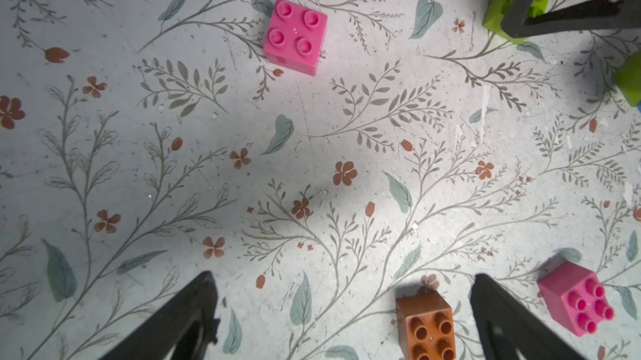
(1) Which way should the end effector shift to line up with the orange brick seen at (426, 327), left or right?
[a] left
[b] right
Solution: [b]
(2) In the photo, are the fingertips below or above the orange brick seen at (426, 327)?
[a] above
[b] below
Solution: [a]
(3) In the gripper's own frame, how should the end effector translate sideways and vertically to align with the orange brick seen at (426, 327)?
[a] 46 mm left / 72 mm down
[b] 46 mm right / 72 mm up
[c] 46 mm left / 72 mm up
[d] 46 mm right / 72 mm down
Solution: [d]
